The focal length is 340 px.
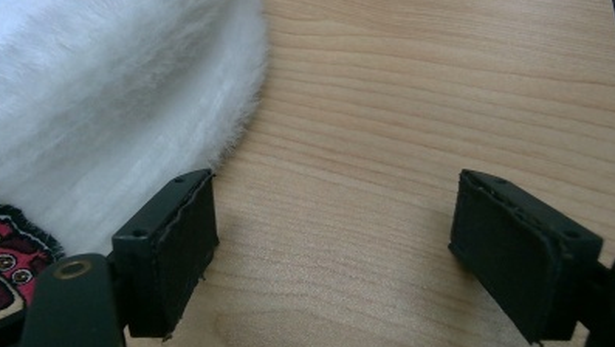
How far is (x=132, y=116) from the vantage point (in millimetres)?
110

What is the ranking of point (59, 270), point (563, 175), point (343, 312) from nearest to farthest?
point (59, 270), point (343, 312), point (563, 175)

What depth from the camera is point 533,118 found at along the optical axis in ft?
0.41

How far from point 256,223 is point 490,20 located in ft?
0.46

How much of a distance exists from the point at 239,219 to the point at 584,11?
182 millimetres

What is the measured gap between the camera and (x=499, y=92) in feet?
0.43

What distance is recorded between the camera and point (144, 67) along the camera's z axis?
0.11 m

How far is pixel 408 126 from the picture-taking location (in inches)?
4.86

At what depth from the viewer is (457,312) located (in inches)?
3.67

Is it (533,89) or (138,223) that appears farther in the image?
(533,89)

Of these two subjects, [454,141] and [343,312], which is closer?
[343,312]

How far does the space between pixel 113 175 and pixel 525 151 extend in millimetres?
140

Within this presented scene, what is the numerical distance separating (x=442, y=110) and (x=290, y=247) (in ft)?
0.25

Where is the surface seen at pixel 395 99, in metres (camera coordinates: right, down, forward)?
(0.034, -0.028, 0.130)

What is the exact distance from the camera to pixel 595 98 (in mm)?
130

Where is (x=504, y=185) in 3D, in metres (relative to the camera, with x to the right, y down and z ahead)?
(0.046, 0.003, 0.078)

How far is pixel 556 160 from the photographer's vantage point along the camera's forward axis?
11.7cm

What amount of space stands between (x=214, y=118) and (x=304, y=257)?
5.8cm

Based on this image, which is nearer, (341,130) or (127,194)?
(127,194)

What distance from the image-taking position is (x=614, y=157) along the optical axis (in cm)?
11.8

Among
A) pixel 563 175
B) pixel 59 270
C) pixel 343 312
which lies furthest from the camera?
pixel 563 175

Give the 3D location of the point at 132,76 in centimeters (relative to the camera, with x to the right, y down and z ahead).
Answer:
(-5.6, -3.1, 10.6)

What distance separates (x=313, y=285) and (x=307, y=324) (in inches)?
0.40
